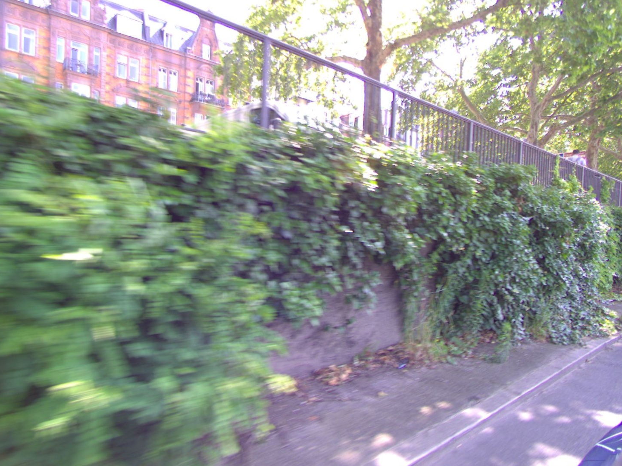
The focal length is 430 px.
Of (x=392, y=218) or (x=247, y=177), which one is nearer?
(x=247, y=177)

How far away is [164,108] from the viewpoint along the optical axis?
8.51ft

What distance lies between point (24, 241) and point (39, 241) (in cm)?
19

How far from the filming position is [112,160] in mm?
2217

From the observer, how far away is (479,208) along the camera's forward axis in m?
5.32

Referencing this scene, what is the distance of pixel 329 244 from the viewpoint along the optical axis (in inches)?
134

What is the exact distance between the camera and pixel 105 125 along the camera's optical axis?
2.34 metres

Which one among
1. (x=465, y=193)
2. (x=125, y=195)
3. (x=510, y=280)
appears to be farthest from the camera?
(x=510, y=280)

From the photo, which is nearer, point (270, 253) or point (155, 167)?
point (155, 167)

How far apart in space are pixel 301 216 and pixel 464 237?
9.83 ft

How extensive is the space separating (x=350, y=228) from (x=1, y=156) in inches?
101

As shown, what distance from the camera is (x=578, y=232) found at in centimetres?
779

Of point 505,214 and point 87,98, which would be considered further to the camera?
point 505,214

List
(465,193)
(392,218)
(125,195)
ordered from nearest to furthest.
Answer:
(125,195), (392,218), (465,193)

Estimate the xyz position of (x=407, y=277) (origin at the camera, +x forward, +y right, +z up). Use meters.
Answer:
(4.86, 1.06, -0.47)

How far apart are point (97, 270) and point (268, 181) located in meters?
1.27

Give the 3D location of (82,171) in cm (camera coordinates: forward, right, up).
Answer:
(221, -124, 32)

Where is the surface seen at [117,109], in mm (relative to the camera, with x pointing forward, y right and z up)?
(2437, -1151, 707)

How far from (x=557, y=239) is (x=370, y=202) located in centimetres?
423

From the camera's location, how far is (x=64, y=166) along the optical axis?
2.12m

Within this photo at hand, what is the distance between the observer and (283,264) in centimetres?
320

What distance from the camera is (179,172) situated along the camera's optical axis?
273cm

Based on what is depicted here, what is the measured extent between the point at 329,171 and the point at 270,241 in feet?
2.10
